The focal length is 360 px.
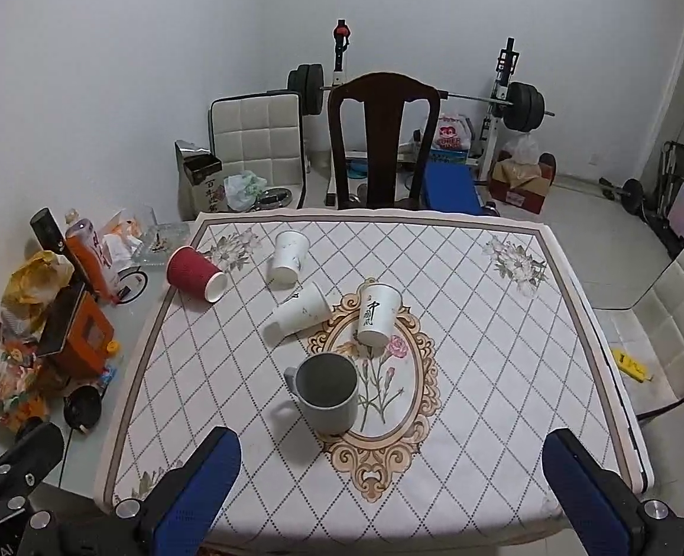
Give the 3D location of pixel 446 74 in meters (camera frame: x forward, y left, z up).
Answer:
(2.081, -0.630, 1.373)

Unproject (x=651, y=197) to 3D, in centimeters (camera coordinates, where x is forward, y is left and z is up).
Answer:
(223.1, -258.6, 81.5)

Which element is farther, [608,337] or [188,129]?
[188,129]

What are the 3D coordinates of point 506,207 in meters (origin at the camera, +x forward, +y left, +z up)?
(2.199, -1.066, 0.493)

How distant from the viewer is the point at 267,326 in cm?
63.6

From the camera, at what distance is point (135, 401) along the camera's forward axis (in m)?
0.531

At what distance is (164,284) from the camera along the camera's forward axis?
728mm

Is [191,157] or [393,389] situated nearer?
[393,389]

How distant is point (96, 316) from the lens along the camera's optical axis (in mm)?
585

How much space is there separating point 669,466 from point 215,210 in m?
2.144

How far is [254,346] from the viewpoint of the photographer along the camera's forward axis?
1.991ft

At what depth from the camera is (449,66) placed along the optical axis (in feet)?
6.681

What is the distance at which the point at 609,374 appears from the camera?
20.66 inches

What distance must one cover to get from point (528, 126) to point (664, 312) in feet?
4.730

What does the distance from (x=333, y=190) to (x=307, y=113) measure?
1.739ft

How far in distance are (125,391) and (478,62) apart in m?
2.506

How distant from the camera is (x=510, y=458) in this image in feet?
1.446

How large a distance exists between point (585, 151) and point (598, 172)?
261 mm

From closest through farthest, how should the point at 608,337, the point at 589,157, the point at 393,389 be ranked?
the point at 393,389 → the point at 608,337 → the point at 589,157

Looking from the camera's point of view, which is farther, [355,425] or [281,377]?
[281,377]

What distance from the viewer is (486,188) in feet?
7.469

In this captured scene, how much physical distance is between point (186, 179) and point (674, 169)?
3302 mm

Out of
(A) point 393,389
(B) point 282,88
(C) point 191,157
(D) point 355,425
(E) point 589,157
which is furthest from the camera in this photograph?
(E) point 589,157
